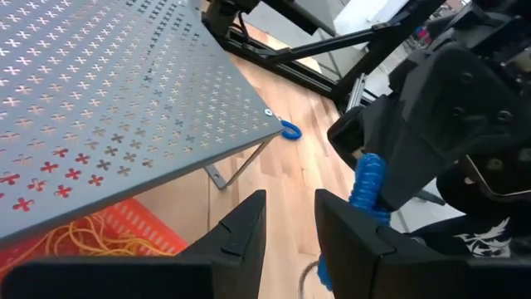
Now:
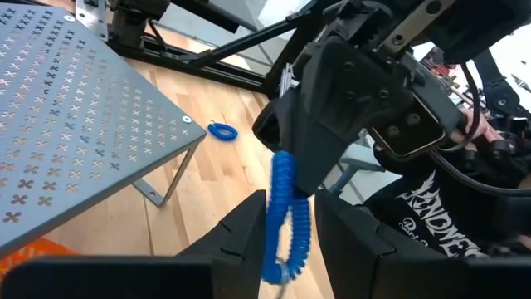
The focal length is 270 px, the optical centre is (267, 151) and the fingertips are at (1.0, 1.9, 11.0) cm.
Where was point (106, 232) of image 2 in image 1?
[171, 202]
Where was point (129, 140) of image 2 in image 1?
[203, 126]
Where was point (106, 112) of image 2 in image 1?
[187, 94]
